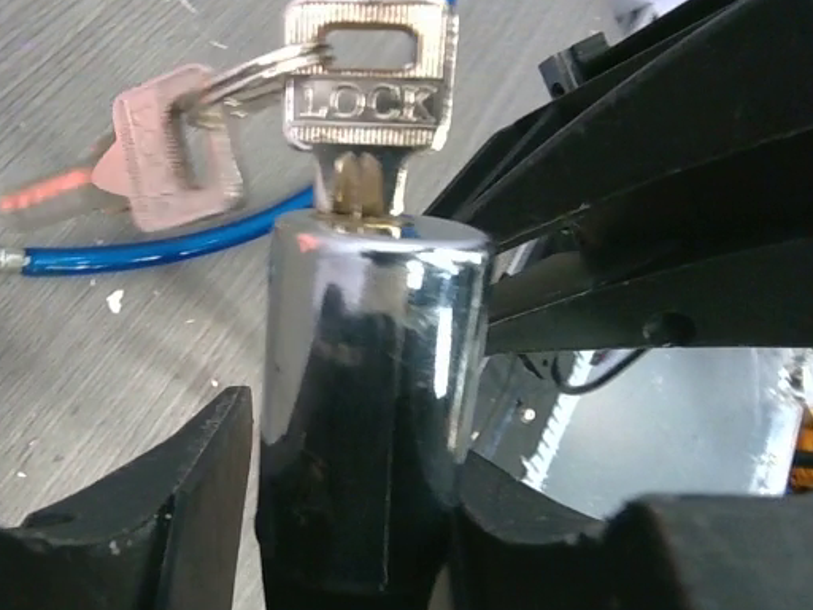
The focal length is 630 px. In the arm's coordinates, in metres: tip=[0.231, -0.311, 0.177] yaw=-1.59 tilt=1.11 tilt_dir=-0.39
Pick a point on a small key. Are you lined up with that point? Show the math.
Small key: at (362, 121)
Going straight down, the gripper lands at: (103, 397)
Offset right in the picture ≈ -0.036 m, ignoring height (the point only appears right of the landing spot because of the viewpoint)
Offset up in the picture ≈ 0.038 m
Picture right, in the arm's axes = (cos(yaw), sin(yaw)) = (cos(-1.59), sin(-1.59)) = (-0.019, -1.000)
Picture up, in the arm's axes = (-sin(yaw), cos(yaw)) = (1.000, -0.019)
Move = offset right × picture right + offset up × picture up = -0.036 × (-0.019, -1.000) + 0.038 × (1.000, -0.019) = (0.039, 0.035) m
Target = tip + move = (0.231, -0.311) + (0.039, 0.035) = (0.270, -0.276) m
Length of the move = √(0.039² + 0.035²) = 0.052 m
Lined up (within 0.02 m)? 0.052 ≥ 0.02, so no
